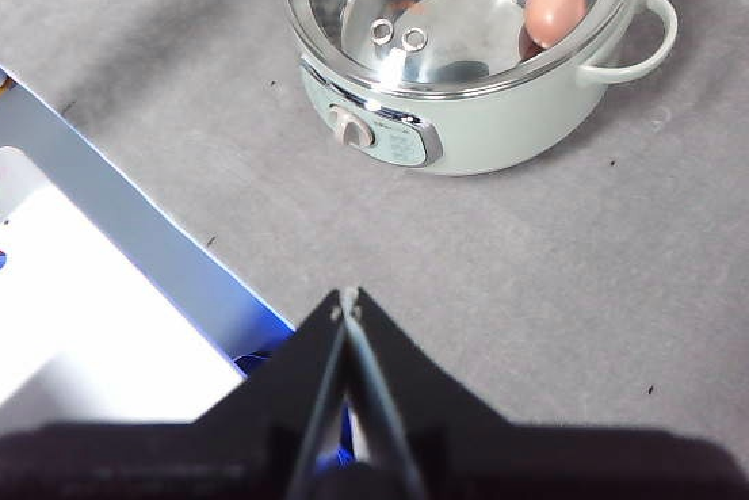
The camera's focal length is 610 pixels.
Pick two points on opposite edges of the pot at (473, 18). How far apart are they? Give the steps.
Physical size ≈ 24.4 cm
Edge pixels: (289, 18), (676, 18)
Size in pixels = 676 - 289 = 387 px
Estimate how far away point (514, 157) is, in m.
0.44
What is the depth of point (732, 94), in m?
0.47
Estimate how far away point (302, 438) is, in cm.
7.6
